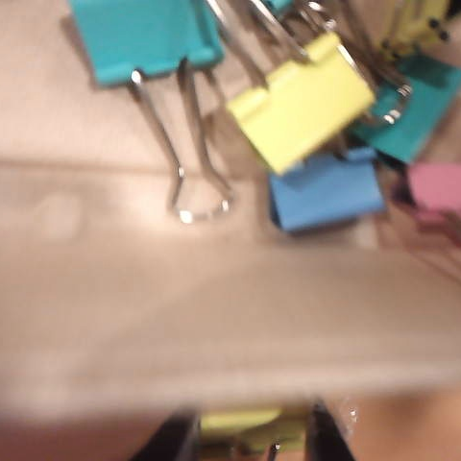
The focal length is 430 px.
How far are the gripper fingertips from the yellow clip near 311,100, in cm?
6.6 cm
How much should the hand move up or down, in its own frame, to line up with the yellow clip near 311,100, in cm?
up: 5.9 cm
